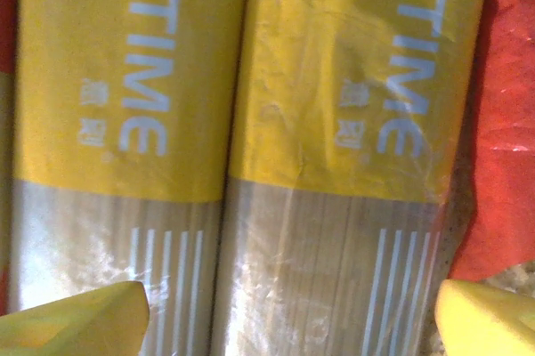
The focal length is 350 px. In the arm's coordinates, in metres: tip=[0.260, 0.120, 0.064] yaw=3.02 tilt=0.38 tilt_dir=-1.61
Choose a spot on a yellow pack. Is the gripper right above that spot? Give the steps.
Yellow pack: pixel (359, 47)
Going straight down, the gripper lands at: (293, 261)
Gap right in the image: about 0.022 m
Gap up in the image: about 0.071 m
Image right, in the arm's axes = (cos(yaw), sin(yaw)) = (cos(3.02), sin(3.02)) = (-0.993, 0.121)
Image up, in the arm's axes = (-sin(yaw), cos(yaw)) = (-0.121, -0.993)
Move = gap right * image right + gap up * image up = 0.022 * (-0.993, 0.121) + 0.071 * (-0.121, -0.993) = (-0.030, -0.068) m
Target = tip + move = (0.260, 0.120) + (-0.030, -0.068) = (0.230, 0.052) m
Length of the move = sqrt((-0.030)^2 + (-0.068)^2) = 0.074 m
Lined up (within 0.02 m)? 0.074 >= 0.02, so no
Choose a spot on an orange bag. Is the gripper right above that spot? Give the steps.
Orange bag: pixel (521, 221)
Going straight down, the gripper lands at: (293, 261)
Gap right in the image: about 0.074 m
Gap up in the image: about 0.015 m
Image right, in the arm's axes = (cos(yaw), sin(yaw)) = (cos(3.02), sin(3.02)) = (-0.993, 0.121)
Image up, in the arm's axes = (-sin(yaw), cos(yaw)) = (-0.121, -0.993)
Move = gap right * image right + gap up * image up = 0.074 * (-0.993, 0.121) + 0.015 * (-0.121, -0.993) = (-0.075, -0.006) m
Target = tip + move = (0.260, 0.120) + (-0.075, -0.006) = (0.185, 0.114) m
Length of the move = sqrt((-0.075)^2 + (-0.006)^2) = 0.075 m
Lined up (within 0.02 m)? 0.075 >= 0.02, so no
